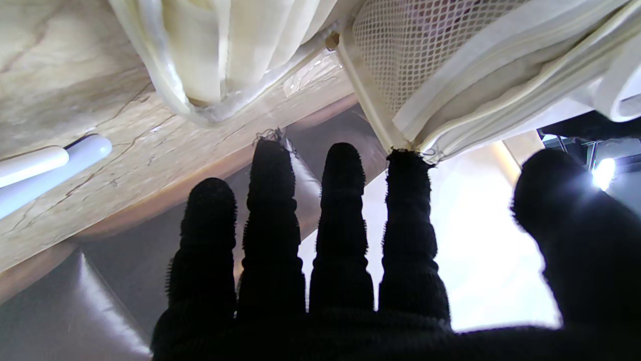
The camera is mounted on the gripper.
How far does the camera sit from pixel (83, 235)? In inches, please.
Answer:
16.0 in
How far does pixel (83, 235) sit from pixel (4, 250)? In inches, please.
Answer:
5.4 in
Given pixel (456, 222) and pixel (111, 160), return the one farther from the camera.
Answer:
pixel (456, 222)
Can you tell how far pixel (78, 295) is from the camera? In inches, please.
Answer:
15.0 in
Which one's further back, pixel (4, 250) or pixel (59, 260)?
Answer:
pixel (59, 260)
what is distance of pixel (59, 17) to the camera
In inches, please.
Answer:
3.4 in
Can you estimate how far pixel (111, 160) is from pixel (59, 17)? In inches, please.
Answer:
6.4 in
